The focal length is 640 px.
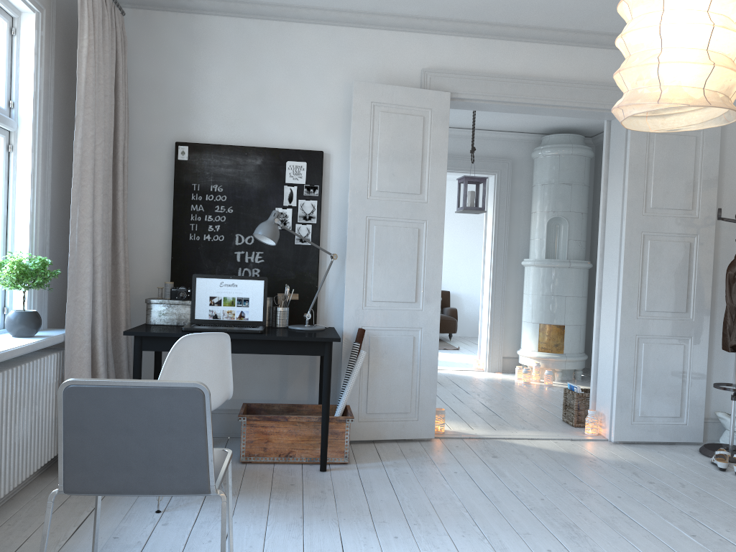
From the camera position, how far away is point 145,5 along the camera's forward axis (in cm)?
406

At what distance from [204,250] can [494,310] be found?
167 inches

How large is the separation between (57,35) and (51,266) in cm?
125

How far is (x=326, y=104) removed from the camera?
4.23 meters

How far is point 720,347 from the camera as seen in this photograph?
4.60 m

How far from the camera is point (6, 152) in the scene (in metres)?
3.14

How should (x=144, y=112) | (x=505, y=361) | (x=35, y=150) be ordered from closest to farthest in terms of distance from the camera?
(x=35, y=150), (x=144, y=112), (x=505, y=361)

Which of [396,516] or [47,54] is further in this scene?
[47,54]

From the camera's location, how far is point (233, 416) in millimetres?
4219

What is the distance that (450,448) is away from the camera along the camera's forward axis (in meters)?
4.15

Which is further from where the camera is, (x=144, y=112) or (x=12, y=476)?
(x=144, y=112)

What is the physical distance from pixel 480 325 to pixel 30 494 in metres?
5.62

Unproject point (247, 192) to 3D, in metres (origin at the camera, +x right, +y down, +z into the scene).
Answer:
(-0.78, -0.62, 4.14)

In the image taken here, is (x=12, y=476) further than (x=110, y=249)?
No

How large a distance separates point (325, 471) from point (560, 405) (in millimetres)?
2935

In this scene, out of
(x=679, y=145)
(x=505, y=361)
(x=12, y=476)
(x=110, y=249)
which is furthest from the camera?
(x=505, y=361)

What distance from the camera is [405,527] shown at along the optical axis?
2.84 meters

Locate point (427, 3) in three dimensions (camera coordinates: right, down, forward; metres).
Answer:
(0.37, -1.78, 3.98)

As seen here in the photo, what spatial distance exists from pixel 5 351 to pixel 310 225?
205cm

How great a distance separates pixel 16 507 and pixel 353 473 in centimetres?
166

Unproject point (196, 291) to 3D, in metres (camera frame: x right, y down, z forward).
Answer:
(-1.02, 0.02, 3.81)

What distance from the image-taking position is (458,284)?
37.9 ft

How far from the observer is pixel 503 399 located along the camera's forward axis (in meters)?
5.87
